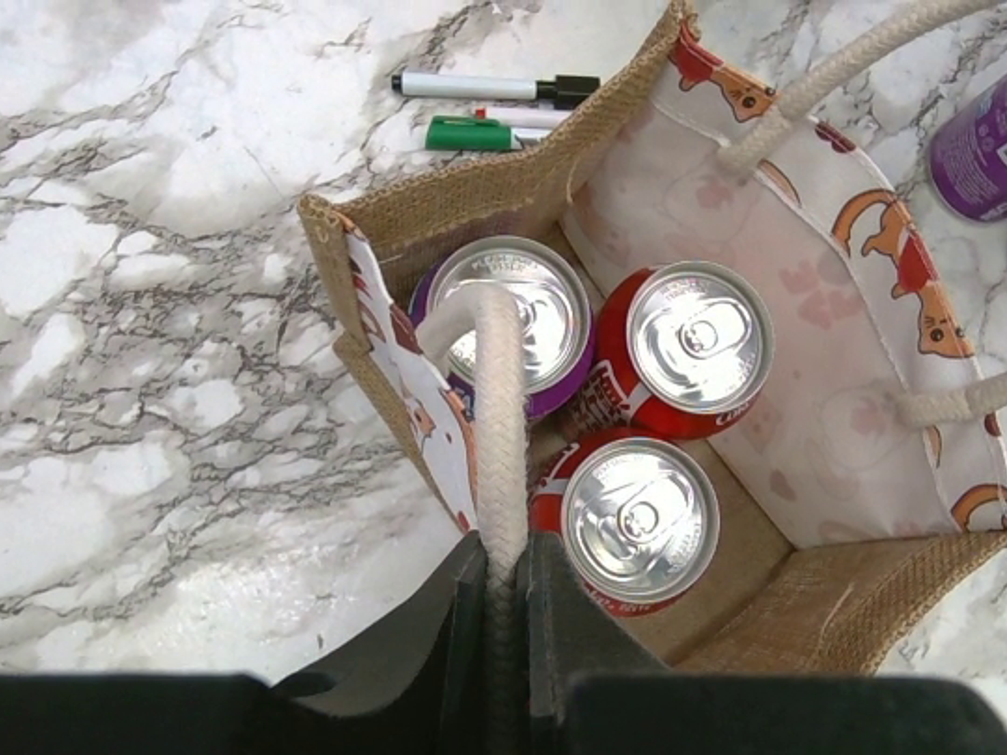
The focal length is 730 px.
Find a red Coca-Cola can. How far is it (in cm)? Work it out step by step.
Location: (683, 353)
Edges: (597, 350), (772, 350)
Size in pixels = 772 - 597 = 175 px
Real size: about 6.1 cm
Depth = focal length * real size / size in pixels = 730 * 6.1 / 175 = 25.4 cm
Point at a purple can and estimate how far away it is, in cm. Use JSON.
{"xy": [998, 157], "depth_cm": 36.4}
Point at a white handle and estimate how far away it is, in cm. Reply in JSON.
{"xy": [485, 308], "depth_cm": 14.1}
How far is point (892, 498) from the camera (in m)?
0.265
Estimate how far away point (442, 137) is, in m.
0.353
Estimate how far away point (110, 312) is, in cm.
32.4
